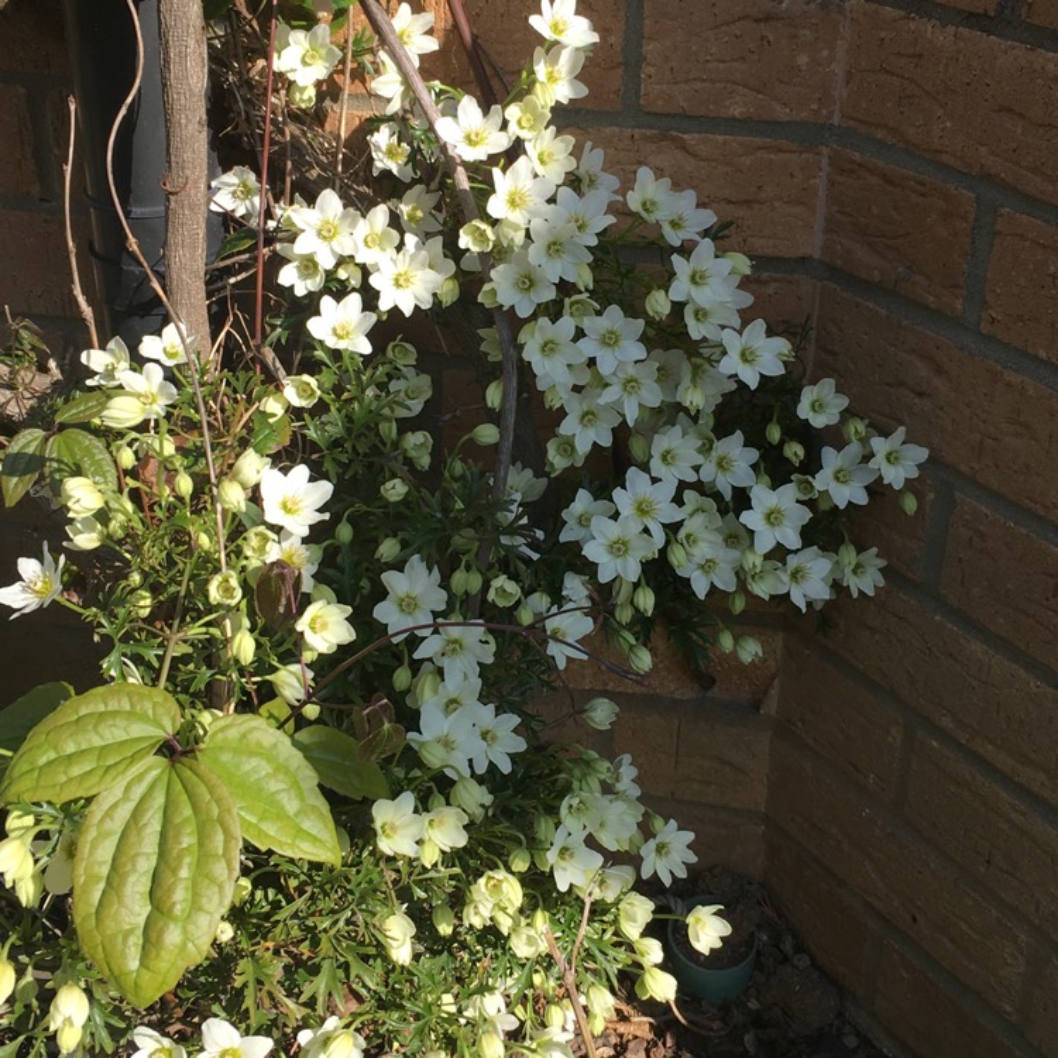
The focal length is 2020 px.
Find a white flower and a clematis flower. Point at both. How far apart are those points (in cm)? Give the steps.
White flower: pixel (411, 597), depth ~ 103.0 cm
Clematis flower: pixel (294, 498), depth ~ 100.4 cm
Difference in the image plane ~ 7.6 cm
Depth difference = 103.0 - 100.4 = 2.6 cm
Straight-line distance = sqrt(difference in the image plane**2 + depth difference**2) = sqrt(7.6**2 + 2.6**2) = 8.0 cm
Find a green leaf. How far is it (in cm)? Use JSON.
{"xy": [155, 875], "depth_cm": 89.5}
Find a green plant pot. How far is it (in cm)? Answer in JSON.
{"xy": [707, 975], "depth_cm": 121.1}
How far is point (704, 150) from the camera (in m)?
1.090
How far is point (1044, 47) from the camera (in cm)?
94.5
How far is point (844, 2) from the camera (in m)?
1.046
